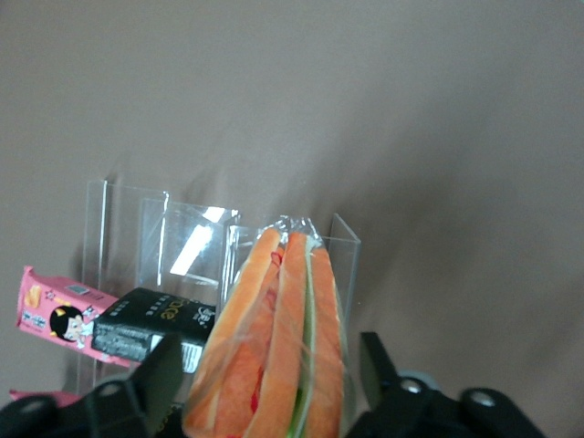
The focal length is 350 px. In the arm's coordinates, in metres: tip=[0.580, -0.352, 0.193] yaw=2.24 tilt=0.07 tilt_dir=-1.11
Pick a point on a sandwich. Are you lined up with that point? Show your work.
Sandwich: at (283, 347)
Where the gripper would land: (273, 340)
Gap right in the image ~ 0.007 m
Gap up in the image ~ 0.007 m
Image right, in the arm's axes = (cos(yaw), sin(yaw)) = (cos(2.24), sin(2.24)) = (-0.620, 0.784)
Image up, in the arm's axes = (-sin(yaw), cos(yaw)) = (-0.784, -0.620)
Move = gap right * image right + gap up * image up = 0.007 * (-0.620, 0.784) + 0.007 * (-0.784, -0.620) = (-0.010, 0.001) m
Goal = tip + move = (0.580, -0.352) + (-0.010, 0.001) = (0.570, -0.351) m
Length of the move = sqrt((-0.010)**2 + 0.001**2) = 0.010 m
Lined up (within 0.02 m)? 0.010 < 0.02, so yes
